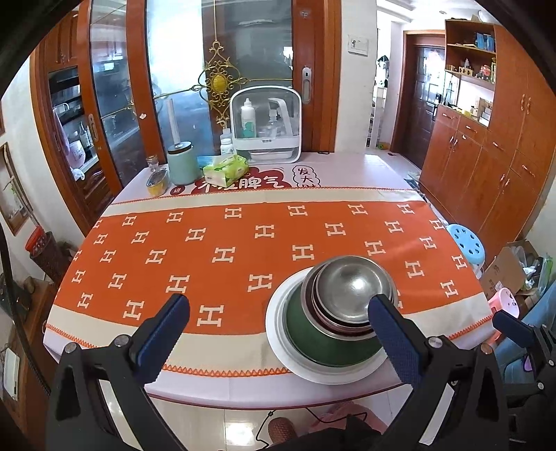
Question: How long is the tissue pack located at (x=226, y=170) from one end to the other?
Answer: 15.1cm

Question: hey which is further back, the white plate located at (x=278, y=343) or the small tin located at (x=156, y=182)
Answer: the small tin

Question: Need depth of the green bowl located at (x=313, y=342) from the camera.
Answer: 28.2cm

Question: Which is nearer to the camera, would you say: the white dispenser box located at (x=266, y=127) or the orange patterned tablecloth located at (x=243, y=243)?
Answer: the orange patterned tablecloth

